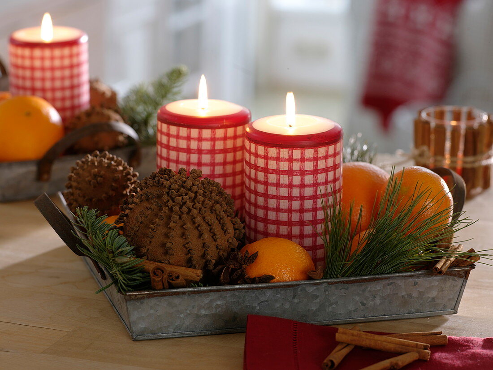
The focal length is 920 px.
Judging from the image, how far is the large pomander ball at pixel (181,219) from the galvanized metal tray at pixel (271,296)? (Unit: centimetres) Roughly is fine. ~8 cm.
More than 110 cm between the camera and the pine sprig at pixel (390,235)? True or false? False.
please estimate depth for the orange fruit at pixel (279,260)
(Unit: centimetres) Roughly is fine. ~63 cm.
At what distance from the camera does the galvanized metal tray at pixel (271,296) appear? (Unit: centimetres) Roughly is fine. ~62 cm.
Now find how far the burning candle at pixel (290,177) is from the cinnamon stick at pixel (381,344). (Unit: centimetres) Roughly is fine. ~14 cm.
